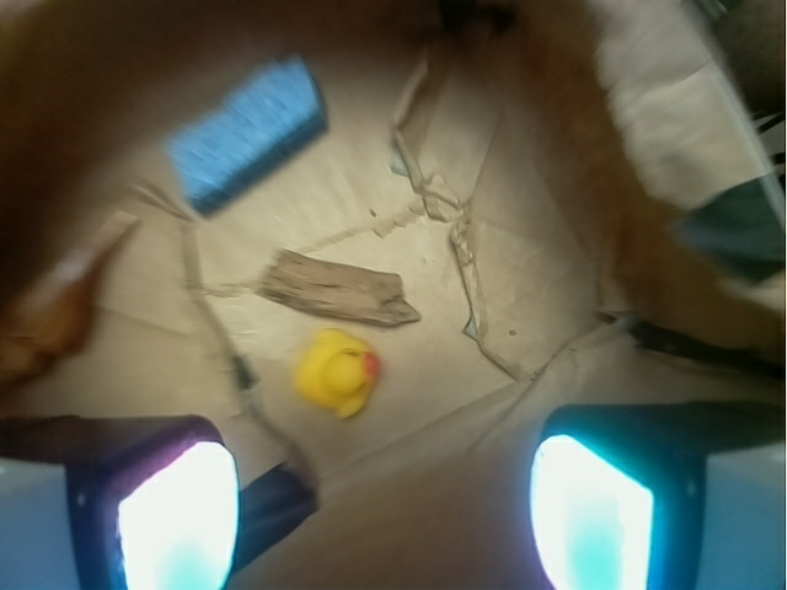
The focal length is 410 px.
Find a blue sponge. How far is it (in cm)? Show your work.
Pixel: (246, 133)
Edges: (181, 182), (316, 86)
Apparent span = sqrt((316 - 181)**2 + (182 - 86)**2) = 166 px
Physical span ~ 6.6 cm
Distance from the camera = focal length * physical span / apparent span = 410 * 6.6 / 166 = 16.3 cm
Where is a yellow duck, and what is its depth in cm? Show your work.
Pixel: (337, 373)
Edges: (319, 406), (356, 337)
Apparent span = sqrt((356 - 319)**2 + (406 - 337)**2) = 78 px
Physical span ~ 3.1 cm
Distance from the camera = focal length * physical span / apparent span = 410 * 3.1 / 78 = 16.3 cm
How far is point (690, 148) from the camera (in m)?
0.080
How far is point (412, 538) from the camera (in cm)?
16.5
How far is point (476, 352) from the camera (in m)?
0.176
